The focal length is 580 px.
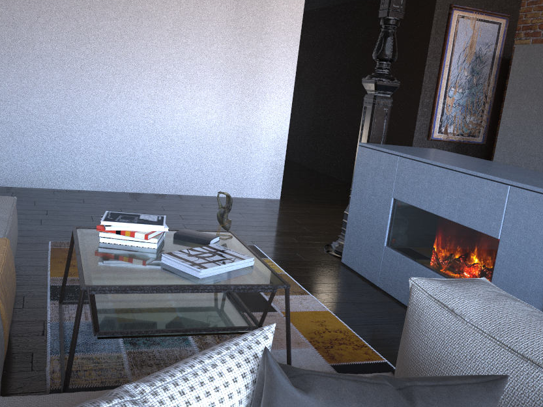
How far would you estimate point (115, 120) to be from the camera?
17.4 ft

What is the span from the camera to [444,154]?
370 centimetres

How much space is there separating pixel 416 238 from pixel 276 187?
9.54 ft

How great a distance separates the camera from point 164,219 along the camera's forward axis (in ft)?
8.31

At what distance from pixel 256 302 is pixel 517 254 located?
50.7 inches

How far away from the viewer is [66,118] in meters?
5.15

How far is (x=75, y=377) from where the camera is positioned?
6.86 ft

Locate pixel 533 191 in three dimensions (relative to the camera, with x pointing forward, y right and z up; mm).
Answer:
(2495, 1107, 53)

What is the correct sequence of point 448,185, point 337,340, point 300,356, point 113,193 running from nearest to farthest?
point 300,356, point 337,340, point 448,185, point 113,193

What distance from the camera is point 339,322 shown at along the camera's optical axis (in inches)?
115

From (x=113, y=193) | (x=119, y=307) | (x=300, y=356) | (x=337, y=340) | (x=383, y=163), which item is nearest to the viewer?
(x=119, y=307)

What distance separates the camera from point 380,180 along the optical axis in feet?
11.8

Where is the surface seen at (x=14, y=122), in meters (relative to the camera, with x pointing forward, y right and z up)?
(5.00, -2.27, 0.72)

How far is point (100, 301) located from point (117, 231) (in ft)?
0.96

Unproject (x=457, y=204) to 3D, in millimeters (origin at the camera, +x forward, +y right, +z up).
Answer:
(2923, 924, -3)

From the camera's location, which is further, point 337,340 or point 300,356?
point 337,340

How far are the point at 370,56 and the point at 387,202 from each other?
4.37 m

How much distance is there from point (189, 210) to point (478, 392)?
168 inches

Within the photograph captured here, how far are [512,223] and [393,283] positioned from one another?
0.97 m

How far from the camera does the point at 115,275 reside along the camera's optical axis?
2.04 m

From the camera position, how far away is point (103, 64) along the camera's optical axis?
5160 millimetres

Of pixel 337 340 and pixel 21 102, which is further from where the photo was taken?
pixel 21 102

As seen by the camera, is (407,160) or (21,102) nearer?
(407,160)
